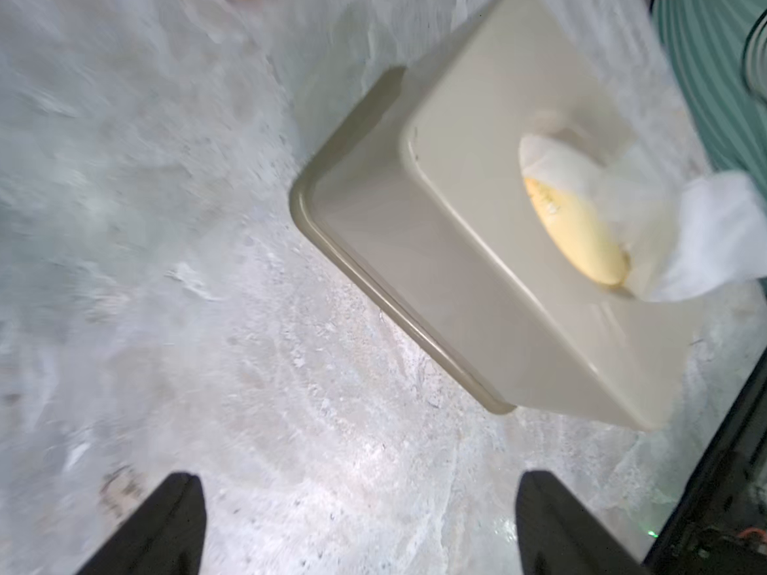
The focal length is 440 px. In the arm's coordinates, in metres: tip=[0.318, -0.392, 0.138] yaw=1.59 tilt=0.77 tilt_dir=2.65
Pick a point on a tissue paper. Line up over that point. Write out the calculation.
Tissue paper: pixel (704, 232)
Spot straight below the gripper: (242, 404)
Error right in the picture ≈ 0.148 m
Error up in the picture ≈ 0.066 m
Picture right, in the arm's axes = (cos(yaw), sin(yaw)) = (cos(1.59), sin(1.59)) = (-0.019, 1.000)
Picture up, in the arm's axes = (-sin(yaw), cos(yaw)) = (-1.000, -0.019)
Move = error right × picture right + error up × picture up = 0.148 × (-0.019, 1.000) + 0.066 × (-1.000, -0.019) = (-0.069, 0.147) m
New position = tip + move = (0.318, -0.392) + (-0.069, 0.147) = (0.249, -0.245) m
Length of the move = √((-0.069)² + 0.147²) = 0.162 m
Lined up before the move (within 0.02 m)? 0.162 ≥ 0.02, so no
